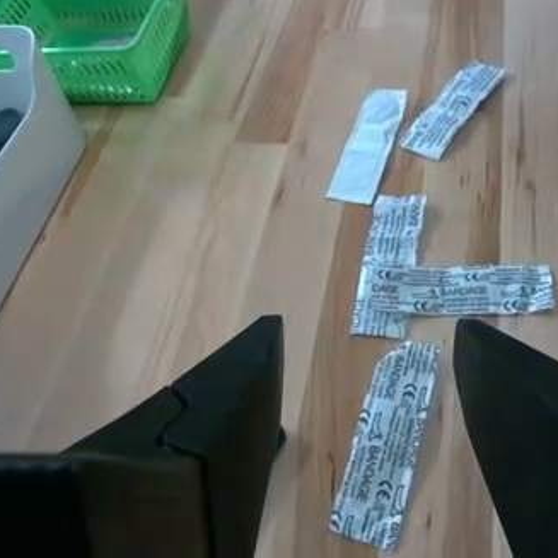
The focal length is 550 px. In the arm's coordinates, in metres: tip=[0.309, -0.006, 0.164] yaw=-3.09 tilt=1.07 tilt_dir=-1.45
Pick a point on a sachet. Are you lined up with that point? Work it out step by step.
Sachet: pixel (389, 441)
Where the gripper would land if lowered straight down: (393, 544)
Offset right in the picture ≈ 0.002 m
Offset up in the picture ≈ 0.039 m
Picture right, in the arm's axes = (cos(yaw), sin(yaw)) = (cos(-3.09), sin(-3.09)) = (-0.999, -0.052)
Picture up, in the arm's axes = (-sin(yaw), cos(yaw)) = (0.052, -0.999)
Move = offset right × picture right + offset up × picture up = 0.002 × (-0.999, -0.052) + 0.039 × (0.052, -0.999) = (0.000, -0.039) m
Goal = tip + move = (0.309, -0.006) + (0.000, -0.039) = (0.309, -0.045) m
Length of the move = √(0.000² + (-0.039)²) = 0.039 m
Lined up (within 0.02 m)? 0.039 ≥ 0.02, so no
